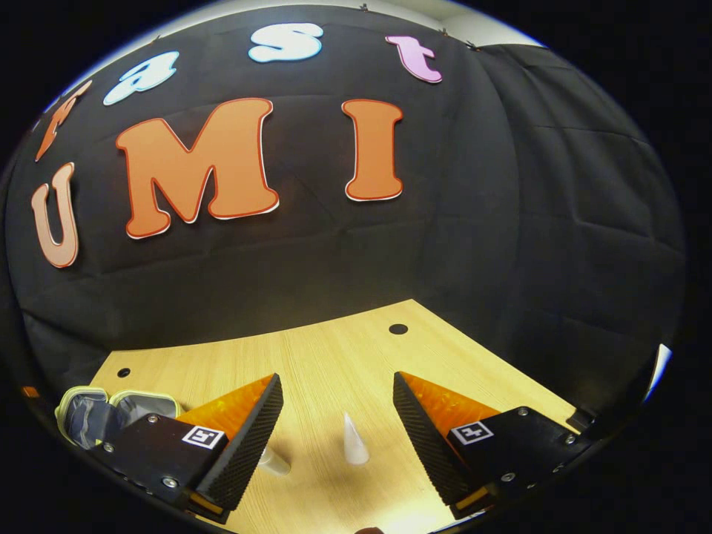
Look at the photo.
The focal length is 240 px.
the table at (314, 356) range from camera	56 cm
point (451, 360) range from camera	51 cm
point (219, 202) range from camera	43 cm
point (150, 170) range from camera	32 cm
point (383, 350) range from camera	58 cm
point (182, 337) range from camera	51 cm
